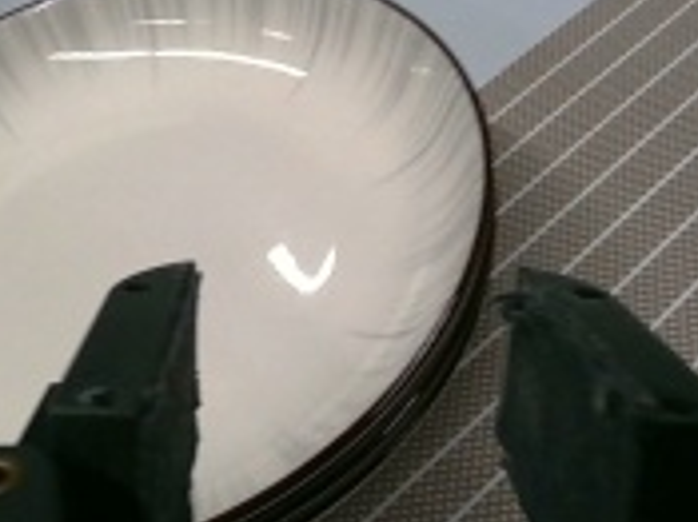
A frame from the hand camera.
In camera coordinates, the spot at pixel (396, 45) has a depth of 9 inches.
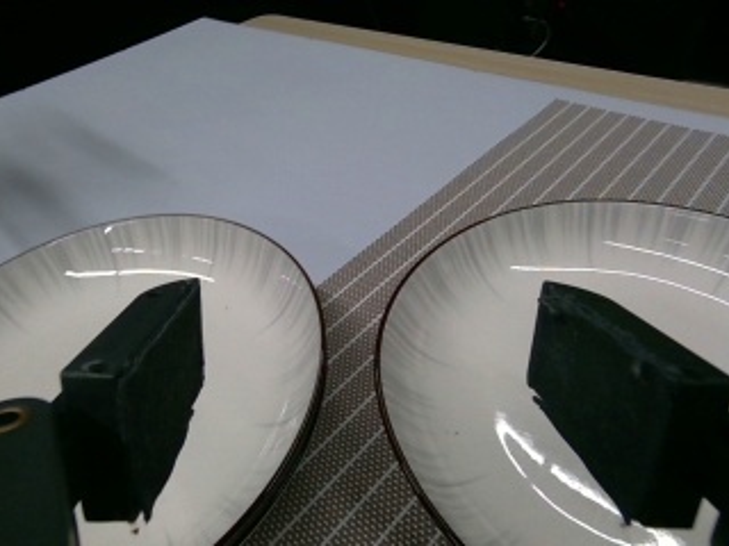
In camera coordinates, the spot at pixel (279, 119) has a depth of 16 inches.
